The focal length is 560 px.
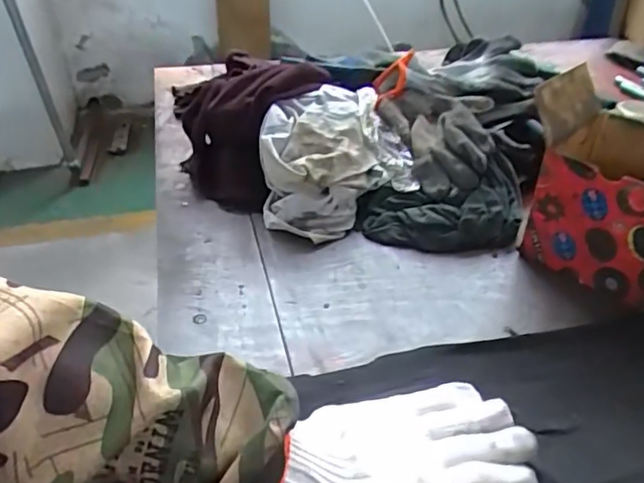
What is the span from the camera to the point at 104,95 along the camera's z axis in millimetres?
2147

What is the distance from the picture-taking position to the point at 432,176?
63.8 cm

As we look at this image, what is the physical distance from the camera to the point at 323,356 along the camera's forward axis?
0.47 m

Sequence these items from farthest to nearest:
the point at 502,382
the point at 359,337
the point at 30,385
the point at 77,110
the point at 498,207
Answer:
1. the point at 77,110
2. the point at 498,207
3. the point at 359,337
4. the point at 502,382
5. the point at 30,385

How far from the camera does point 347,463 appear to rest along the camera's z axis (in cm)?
32.8

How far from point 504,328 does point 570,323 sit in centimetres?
6.8

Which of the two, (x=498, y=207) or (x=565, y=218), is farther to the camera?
(x=498, y=207)

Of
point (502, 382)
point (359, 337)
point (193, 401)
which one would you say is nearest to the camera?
point (193, 401)

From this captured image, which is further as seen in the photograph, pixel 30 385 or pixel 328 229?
pixel 328 229

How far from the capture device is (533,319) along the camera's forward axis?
1.696ft

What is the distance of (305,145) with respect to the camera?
0.64 meters

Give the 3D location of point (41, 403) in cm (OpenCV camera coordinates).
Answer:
(-13.2, 7.6, 26.4)

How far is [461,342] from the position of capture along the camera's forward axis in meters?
0.48

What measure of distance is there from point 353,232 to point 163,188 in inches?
9.56

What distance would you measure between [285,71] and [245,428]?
0.52m

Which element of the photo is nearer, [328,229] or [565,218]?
[565,218]

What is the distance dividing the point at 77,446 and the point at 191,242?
336mm

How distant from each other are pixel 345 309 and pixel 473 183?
0.22 metres

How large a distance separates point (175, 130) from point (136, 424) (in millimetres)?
607

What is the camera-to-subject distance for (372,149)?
0.67 metres

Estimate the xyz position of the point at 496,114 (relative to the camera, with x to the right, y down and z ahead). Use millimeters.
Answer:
(222, -162, 712)

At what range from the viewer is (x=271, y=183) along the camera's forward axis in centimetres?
63.3

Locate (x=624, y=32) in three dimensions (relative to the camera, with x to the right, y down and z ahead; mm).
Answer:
(676, -468, 1252)
